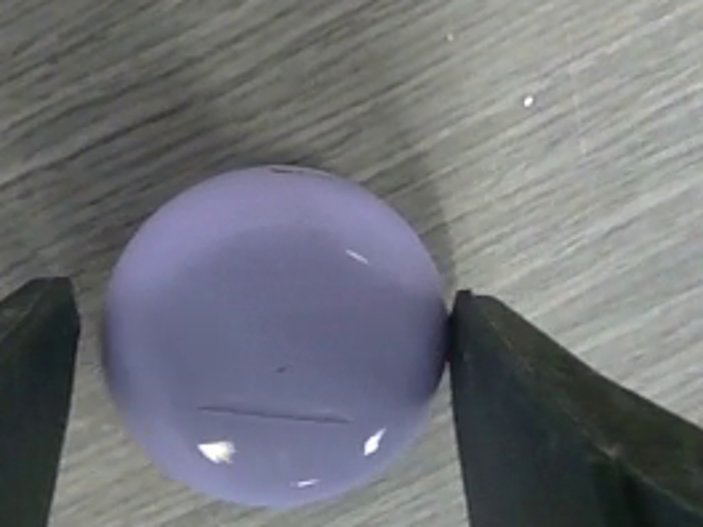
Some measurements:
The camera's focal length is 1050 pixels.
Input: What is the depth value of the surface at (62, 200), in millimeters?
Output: 148 mm
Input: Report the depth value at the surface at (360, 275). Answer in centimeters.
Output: 13.6 cm
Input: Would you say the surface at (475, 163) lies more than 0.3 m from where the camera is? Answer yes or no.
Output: no
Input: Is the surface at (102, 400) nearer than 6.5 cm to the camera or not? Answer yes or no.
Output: no
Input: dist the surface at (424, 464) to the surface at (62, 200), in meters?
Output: 0.070 m
